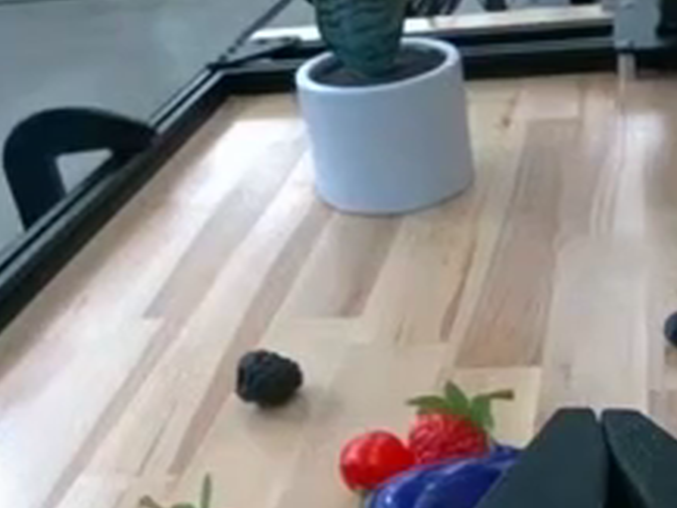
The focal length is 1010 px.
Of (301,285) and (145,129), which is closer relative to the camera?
(301,285)

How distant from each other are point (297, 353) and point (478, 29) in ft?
1.496

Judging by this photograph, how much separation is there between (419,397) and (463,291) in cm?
9.6

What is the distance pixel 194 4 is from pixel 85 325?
444.3cm

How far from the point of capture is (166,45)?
14.109ft

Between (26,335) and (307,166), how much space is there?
208mm

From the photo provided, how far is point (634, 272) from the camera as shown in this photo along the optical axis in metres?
0.458

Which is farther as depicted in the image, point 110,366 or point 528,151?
point 528,151

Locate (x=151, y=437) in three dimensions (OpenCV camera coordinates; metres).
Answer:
(-0.071, 0.072, 0.413)

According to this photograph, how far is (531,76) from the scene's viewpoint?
2.437 feet

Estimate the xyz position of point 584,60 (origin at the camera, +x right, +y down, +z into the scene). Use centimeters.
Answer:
(18.3, -14.4, 73.5)

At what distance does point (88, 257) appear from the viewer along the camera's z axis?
1.907ft

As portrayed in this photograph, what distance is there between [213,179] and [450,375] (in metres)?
0.291

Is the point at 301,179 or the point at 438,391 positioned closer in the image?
the point at 438,391

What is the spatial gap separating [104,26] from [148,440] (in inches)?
176.82

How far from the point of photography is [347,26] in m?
0.562

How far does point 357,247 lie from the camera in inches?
20.87

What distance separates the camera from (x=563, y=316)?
0.429m

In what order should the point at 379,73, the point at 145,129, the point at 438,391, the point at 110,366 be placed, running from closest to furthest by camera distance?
1. the point at 438,391
2. the point at 110,366
3. the point at 379,73
4. the point at 145,129

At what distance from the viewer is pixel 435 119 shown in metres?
0.568

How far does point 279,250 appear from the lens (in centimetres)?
54.0

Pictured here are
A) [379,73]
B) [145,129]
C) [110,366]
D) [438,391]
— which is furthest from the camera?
[145,129]

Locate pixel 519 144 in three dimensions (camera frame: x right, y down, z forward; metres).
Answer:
(0.114, -0.068, 0.624)
